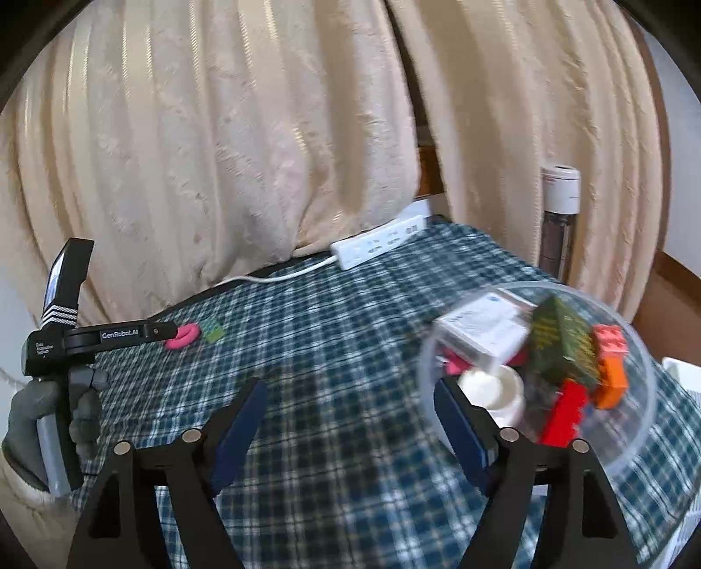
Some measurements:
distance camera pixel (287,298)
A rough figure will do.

It's about 43 centimeters away.

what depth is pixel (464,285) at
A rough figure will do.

That's 34 centimeters.

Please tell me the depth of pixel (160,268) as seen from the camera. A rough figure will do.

50 centimeters or so.

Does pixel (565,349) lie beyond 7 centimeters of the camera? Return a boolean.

True

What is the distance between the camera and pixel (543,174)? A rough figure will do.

I'd say 41 centimeters.

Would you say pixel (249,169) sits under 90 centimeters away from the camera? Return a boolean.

True

